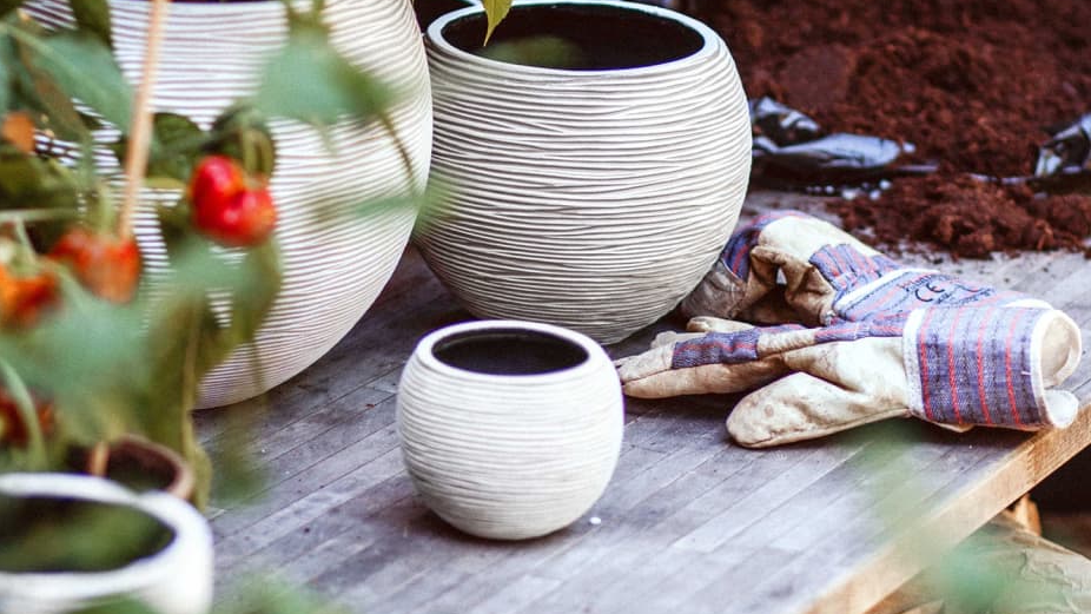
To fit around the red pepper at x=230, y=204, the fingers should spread 0.04 m.
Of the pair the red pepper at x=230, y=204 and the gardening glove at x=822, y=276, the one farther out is the gardening glove.
